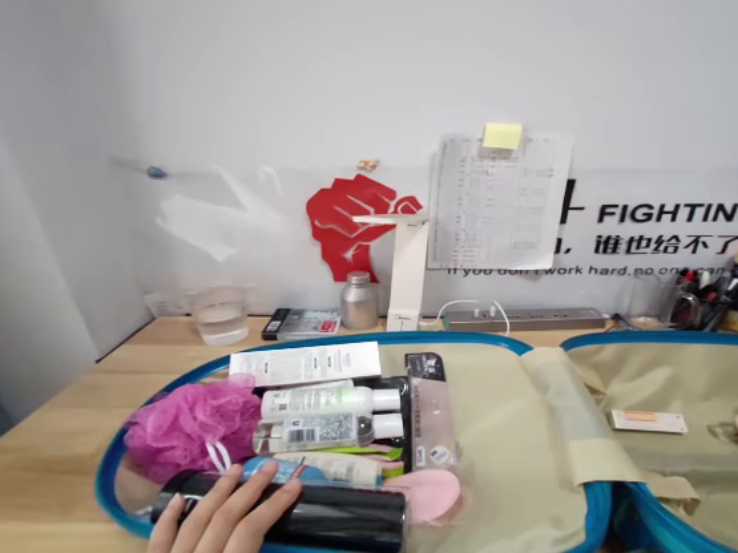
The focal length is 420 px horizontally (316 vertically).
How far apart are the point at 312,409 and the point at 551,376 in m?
0.250

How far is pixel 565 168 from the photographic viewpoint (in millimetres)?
624

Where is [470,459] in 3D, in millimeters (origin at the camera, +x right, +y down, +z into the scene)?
(97, 227, 412)

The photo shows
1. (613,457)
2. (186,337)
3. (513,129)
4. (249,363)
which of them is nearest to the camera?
(613,457)

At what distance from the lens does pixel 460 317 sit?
762mm

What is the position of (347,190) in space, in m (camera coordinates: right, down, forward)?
(-0.034, -0.189, 0.680)

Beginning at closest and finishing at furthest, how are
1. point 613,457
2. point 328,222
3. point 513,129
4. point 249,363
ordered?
point 613,457, point 249,363, point 513,129, point 328,222

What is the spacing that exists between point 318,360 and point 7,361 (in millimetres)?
554

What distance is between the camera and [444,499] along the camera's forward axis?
0.365 meters

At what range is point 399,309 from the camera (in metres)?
0.738

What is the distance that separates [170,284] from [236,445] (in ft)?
1.777

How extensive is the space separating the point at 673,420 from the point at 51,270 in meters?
0.861

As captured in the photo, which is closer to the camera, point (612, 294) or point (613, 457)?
point (613, 457)

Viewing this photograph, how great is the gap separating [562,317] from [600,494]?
0.500 m

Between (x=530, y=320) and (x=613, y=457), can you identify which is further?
(x=530, y=320)

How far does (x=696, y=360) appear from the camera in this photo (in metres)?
0.525

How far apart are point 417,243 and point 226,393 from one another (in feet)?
1.303

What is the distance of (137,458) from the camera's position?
42.5 cm

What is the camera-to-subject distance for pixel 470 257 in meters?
0.735

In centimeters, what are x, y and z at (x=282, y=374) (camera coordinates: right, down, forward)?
(-9.6, 14.4, 49.7)

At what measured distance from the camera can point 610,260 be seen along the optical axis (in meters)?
0.727

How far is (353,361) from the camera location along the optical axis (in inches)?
19.72

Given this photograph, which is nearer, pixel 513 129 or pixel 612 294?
pixel 513 129
